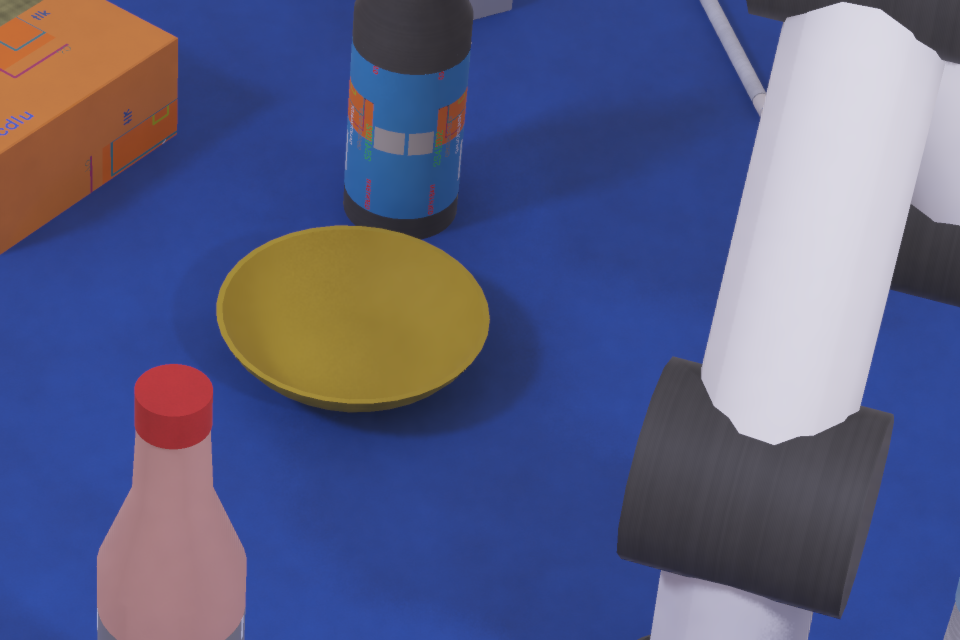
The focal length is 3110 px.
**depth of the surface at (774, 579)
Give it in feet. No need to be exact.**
4 feet

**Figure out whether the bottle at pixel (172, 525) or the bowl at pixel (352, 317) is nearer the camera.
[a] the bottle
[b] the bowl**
[a] the bottle

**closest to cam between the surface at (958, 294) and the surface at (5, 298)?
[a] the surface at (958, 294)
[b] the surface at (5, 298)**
[a] the surface at (958, 294)

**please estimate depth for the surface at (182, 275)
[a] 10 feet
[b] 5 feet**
[b] 5 feet

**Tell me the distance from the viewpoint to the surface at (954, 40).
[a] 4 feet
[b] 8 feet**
[a] 4 feet

